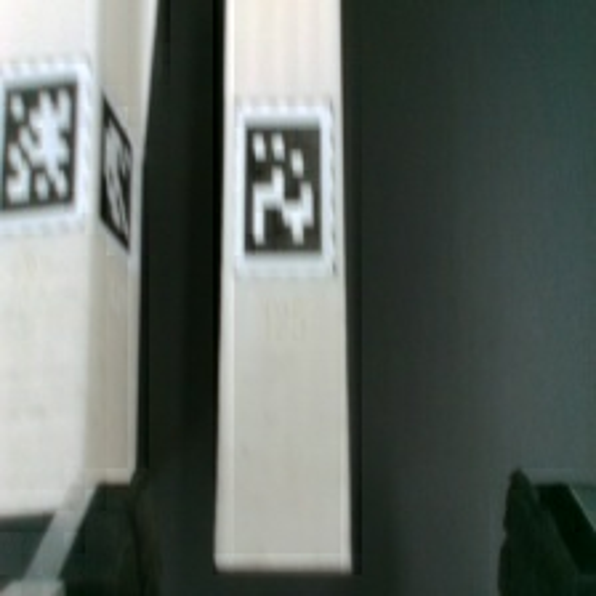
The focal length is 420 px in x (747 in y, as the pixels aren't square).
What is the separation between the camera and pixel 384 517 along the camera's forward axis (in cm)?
12.4

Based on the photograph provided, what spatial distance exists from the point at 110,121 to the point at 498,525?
0.13 meters

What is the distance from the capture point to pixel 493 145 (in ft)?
0.45

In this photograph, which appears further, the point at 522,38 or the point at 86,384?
the point at 522,38

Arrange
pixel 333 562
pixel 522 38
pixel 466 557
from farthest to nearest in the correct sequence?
pixel 522 38, pixel 466 557, pixel 333 562

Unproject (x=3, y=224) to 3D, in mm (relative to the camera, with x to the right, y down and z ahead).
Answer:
(-73, -9, 104)

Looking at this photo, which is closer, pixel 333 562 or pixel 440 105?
pixel 333 562

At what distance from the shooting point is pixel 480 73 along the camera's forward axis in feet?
0.46

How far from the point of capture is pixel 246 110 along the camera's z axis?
107mm

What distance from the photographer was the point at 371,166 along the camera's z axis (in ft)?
0.45

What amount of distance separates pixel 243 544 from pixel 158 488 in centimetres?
4.4

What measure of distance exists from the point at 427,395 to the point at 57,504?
0.10 meters

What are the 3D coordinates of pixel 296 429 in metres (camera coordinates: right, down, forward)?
(-0.001, 0.018, 0.096)

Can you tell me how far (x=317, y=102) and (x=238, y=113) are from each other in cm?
2.0

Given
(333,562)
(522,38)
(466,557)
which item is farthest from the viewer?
(522,38)

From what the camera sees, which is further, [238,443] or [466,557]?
[466,557]

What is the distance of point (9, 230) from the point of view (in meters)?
0.10

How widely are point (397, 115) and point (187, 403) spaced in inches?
3.36

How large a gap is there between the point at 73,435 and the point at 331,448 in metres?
0.06

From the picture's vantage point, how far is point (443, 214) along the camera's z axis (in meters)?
0.14

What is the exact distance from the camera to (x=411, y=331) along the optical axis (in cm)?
13.1

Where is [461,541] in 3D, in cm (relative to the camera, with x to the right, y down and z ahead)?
(4.6, 4.1, 12.3)

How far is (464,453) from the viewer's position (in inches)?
4.96
